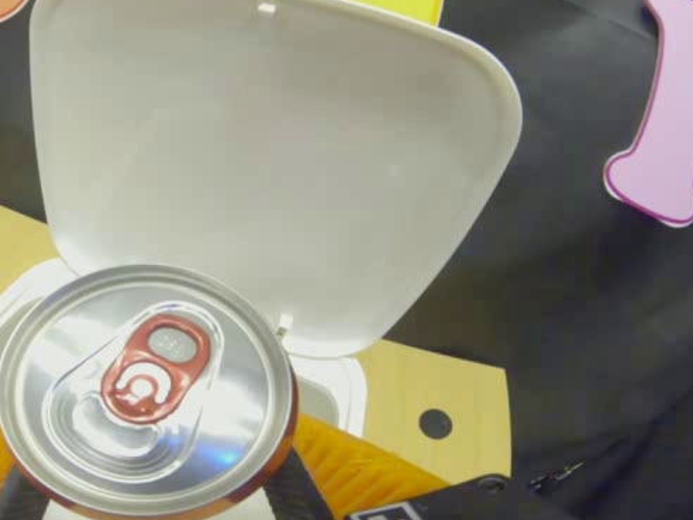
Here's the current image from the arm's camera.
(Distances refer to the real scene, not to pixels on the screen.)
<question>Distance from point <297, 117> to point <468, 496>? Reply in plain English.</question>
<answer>I'd say 14.1 centimeters.</answer>
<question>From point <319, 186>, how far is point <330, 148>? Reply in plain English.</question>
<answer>Just about 1.9 centimeters.</answer>
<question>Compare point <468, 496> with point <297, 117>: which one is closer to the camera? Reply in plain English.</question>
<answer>It looks like point <468, 496> is nearer.</answer>
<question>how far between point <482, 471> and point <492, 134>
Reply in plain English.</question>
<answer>I'd say 56.0 centimeters.</answer>
